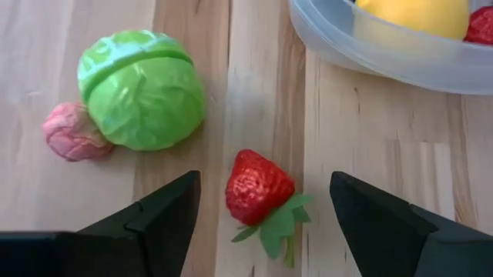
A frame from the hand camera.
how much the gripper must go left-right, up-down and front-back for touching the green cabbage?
Left 5 cm, up 4 cm, back 1 cm.
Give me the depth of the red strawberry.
Around 10 cm.
